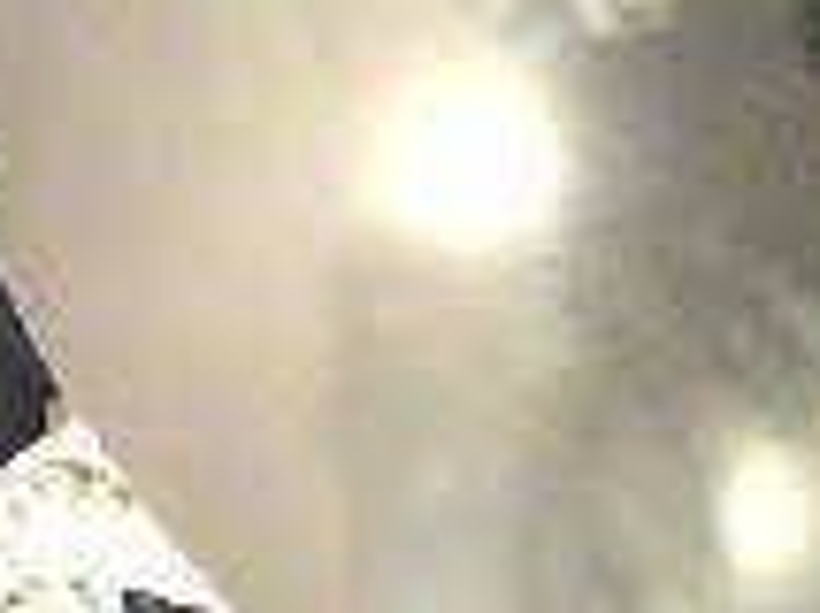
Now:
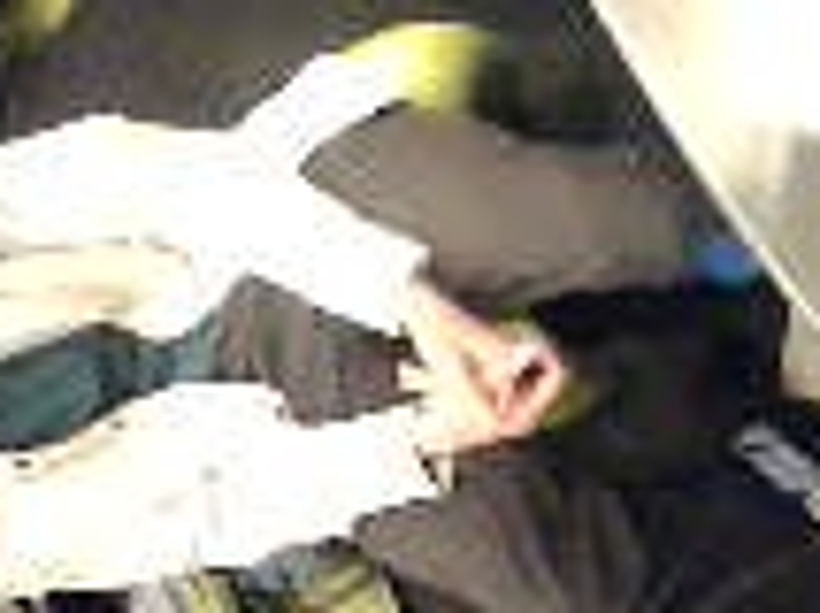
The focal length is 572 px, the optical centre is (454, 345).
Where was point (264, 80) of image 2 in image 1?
hidden
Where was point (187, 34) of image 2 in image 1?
hidden
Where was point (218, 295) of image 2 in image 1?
[116, 605]
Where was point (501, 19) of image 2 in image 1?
hidden
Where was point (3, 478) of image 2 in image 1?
out of view
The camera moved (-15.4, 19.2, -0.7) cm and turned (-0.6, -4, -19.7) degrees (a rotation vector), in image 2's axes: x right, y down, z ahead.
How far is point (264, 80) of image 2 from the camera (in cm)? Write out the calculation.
Match in image 1: hidden, so can't triangulate
Estimated depth ≈ 132.1 cm
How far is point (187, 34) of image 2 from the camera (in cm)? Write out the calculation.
Match in image 1: hidden, so can't triangulate
Estimated depth ≈ 144.4 cm
